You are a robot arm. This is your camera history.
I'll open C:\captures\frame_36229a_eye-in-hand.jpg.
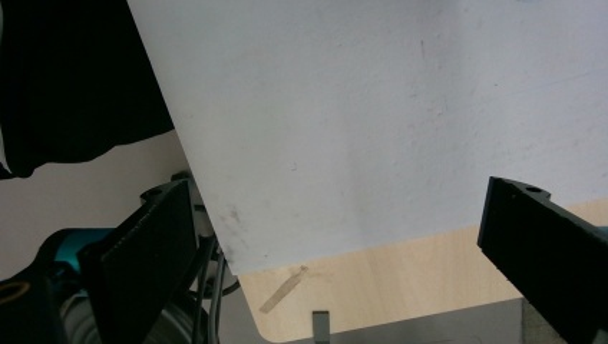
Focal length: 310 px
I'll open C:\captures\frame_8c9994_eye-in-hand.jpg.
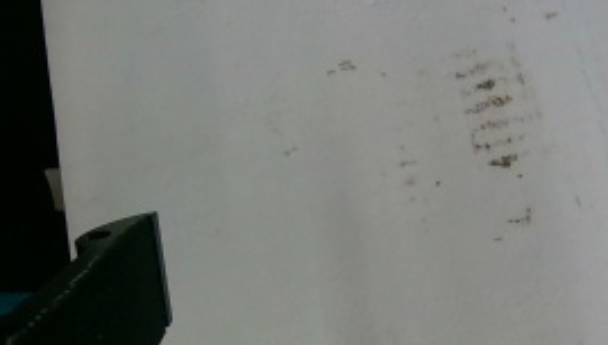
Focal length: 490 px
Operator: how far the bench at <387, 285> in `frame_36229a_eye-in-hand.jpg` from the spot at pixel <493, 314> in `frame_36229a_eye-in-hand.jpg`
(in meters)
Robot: 1.153
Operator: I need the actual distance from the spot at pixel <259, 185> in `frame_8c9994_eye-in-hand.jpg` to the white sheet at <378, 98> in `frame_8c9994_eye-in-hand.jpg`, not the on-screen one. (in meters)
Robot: 0.082
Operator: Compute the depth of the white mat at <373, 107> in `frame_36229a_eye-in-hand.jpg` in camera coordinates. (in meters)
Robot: 0.287
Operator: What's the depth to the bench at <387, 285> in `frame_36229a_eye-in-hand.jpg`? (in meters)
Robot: 0.365
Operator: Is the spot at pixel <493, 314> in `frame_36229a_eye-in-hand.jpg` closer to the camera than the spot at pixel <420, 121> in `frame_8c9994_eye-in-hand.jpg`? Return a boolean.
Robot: false
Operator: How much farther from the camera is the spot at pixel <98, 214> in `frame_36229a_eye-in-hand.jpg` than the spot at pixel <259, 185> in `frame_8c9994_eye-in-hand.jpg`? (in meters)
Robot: 0.829
